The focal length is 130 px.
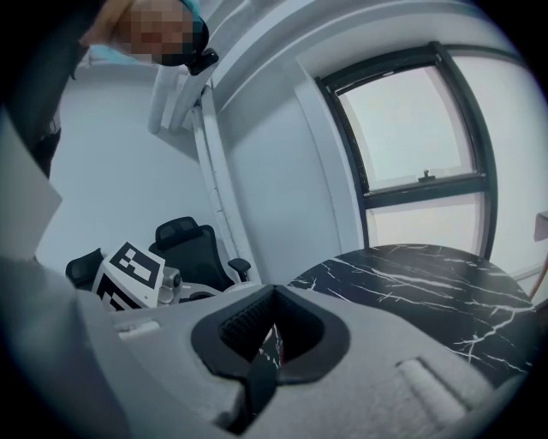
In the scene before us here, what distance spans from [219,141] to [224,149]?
264 mm

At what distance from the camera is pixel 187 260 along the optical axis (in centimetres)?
81.6

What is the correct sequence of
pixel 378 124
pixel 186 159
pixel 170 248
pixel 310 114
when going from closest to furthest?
pixel 310 114
pixel 378 124
pixel 170 248
pixel 186 159

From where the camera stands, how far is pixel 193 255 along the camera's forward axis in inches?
33.51

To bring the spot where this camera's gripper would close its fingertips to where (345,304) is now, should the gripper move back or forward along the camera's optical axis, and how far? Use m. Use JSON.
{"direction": "back", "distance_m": 0.039}

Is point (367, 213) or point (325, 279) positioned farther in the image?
point (367, 213)

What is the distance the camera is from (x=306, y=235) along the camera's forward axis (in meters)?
0.73

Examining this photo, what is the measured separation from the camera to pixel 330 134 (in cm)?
49.2

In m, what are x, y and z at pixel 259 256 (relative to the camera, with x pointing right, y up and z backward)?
(-0.136, -0.321, -1.053)

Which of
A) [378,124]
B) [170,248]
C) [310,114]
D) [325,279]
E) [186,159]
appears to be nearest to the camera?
[325,279]

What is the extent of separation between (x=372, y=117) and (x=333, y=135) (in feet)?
1.50

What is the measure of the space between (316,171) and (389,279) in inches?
21.18

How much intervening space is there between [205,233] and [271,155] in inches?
29.46

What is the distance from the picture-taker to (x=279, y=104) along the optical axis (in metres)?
0.59

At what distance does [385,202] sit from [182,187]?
4.941 ft

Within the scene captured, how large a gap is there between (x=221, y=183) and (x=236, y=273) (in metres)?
0.74

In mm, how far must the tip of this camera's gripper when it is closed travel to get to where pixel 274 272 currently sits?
960

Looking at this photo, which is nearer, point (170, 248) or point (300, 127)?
point (300, 127)

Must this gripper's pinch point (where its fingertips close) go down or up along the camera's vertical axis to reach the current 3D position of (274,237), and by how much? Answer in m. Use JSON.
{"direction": "down", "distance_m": 0.075}

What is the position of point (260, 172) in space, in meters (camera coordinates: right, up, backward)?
(-0.093, 0.295, -0.803)

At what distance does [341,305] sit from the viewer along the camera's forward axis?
0.07 meters

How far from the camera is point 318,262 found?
2.355 ft

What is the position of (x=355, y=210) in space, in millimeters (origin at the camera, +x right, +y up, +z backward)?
(385, 38, -559)

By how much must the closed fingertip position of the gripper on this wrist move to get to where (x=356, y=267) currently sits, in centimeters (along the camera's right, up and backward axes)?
(32.7, -13.8, -33.6)

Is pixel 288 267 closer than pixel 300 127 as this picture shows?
No

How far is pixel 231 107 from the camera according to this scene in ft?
2.62

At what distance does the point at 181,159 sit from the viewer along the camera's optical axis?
0.95m
